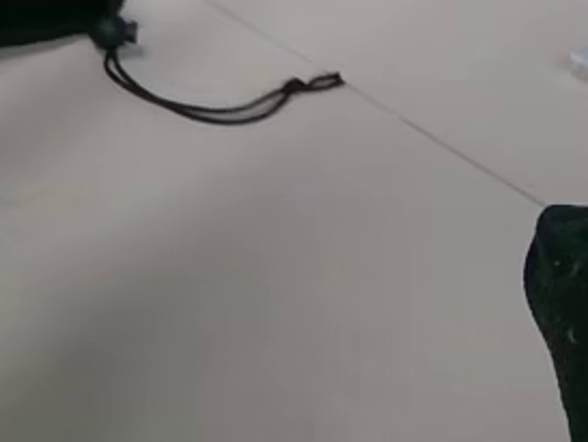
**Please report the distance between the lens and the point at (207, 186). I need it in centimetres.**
The depth is 30.9 cm.

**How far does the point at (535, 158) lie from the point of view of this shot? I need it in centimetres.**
Approximately 39.0 cm.

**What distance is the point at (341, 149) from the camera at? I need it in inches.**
It's roughly 13.8 in from the lens.

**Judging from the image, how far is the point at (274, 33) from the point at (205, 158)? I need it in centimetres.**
Straight line: 10.2 cm.

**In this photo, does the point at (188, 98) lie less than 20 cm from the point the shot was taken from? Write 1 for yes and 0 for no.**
0

